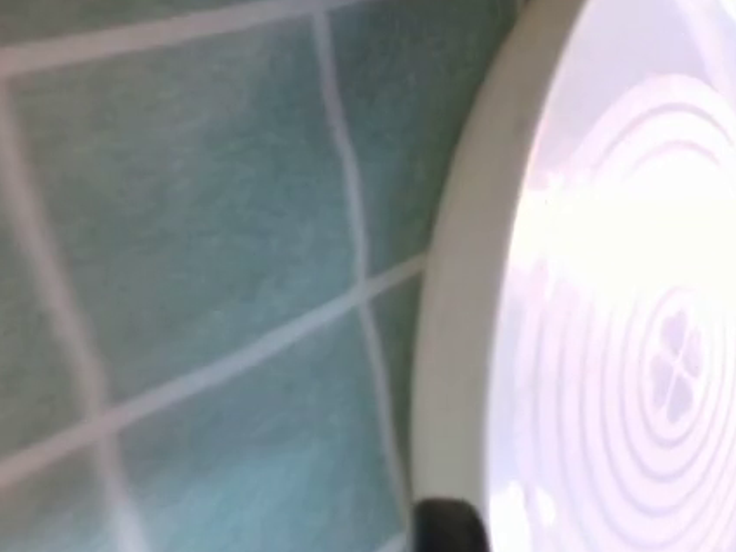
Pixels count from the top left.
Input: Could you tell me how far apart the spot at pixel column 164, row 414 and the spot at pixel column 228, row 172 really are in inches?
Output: 1.3 inches
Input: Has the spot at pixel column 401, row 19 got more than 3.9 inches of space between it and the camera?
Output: Yes
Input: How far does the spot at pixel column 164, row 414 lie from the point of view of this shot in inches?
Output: 5.3 inches
